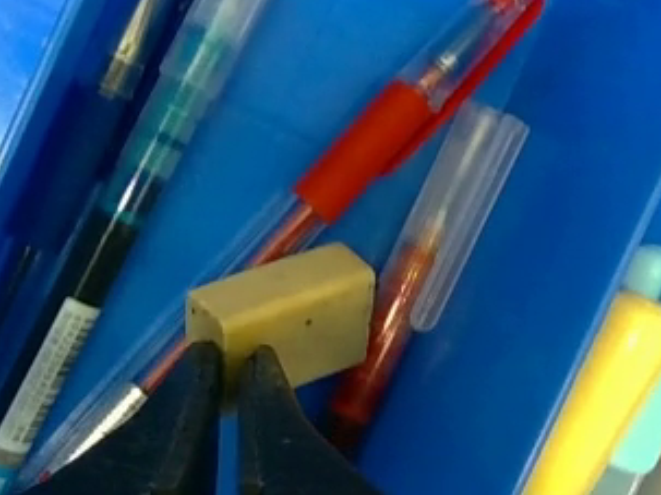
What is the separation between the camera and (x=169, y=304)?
160mm

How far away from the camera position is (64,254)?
0.145 m

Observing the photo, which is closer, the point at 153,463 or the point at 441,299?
the point at 153,463

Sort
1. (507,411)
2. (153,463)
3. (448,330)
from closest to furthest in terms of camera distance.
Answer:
(153,463) < (507,411) < (448,330)

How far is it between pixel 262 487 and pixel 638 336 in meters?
0.091

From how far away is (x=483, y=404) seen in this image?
0.138m

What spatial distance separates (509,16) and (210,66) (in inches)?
2.27

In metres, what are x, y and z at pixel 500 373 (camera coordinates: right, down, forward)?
(0.027, 0.020, 0.137)

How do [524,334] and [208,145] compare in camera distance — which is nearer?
[524,334]

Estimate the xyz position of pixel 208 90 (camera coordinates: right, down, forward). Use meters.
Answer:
(-0.021, -0.027, 0.145)

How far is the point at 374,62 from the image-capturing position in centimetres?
16.4

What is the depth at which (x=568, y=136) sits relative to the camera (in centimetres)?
14.9

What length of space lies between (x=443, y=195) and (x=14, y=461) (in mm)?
92

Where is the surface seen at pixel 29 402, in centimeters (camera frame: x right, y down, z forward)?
(-5.2, 2.7, 14.5)

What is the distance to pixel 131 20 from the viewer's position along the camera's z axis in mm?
140

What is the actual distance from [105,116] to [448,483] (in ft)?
0.269

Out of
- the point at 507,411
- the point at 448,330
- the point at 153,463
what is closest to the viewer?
the point at 153,463

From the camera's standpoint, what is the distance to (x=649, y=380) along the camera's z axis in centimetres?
15.6

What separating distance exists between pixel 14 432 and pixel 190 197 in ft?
0.173

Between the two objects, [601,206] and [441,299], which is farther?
[441,299]

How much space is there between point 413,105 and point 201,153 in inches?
1.56

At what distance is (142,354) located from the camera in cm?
16.0

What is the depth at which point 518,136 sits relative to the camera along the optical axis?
16.1 cm
